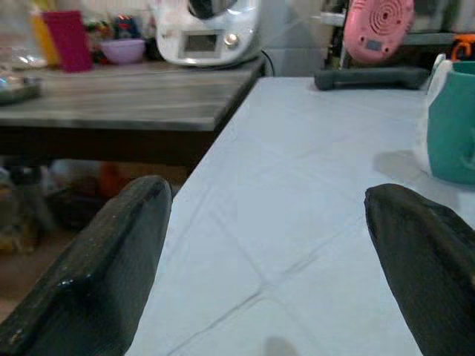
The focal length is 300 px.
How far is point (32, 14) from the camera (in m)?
0.882
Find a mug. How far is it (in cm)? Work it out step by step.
Location: (453, 129)
Endpoints: (444, 58), (444, 179)
Apparent span = 179 − 58 = 121 px
True span ≈ 10.2 cm
Depth = focal length × true span ÷ apparent span = 300 × 10.2 ÷ 121 = 25.3 cm
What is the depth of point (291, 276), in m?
0.177
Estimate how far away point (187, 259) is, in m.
0.191
